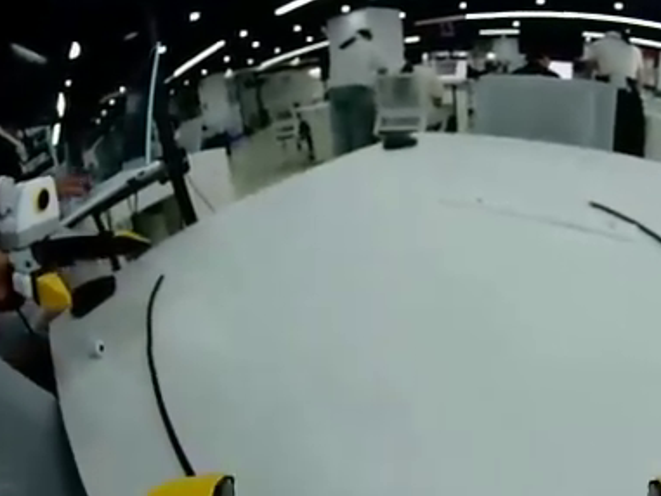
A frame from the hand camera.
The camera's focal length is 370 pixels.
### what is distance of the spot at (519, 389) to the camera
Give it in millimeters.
212 mm.

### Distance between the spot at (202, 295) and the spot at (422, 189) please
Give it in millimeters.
401 mm.

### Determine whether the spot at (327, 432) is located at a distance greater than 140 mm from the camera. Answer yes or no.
Yes.

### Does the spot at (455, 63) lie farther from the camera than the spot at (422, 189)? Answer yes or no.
Yes.

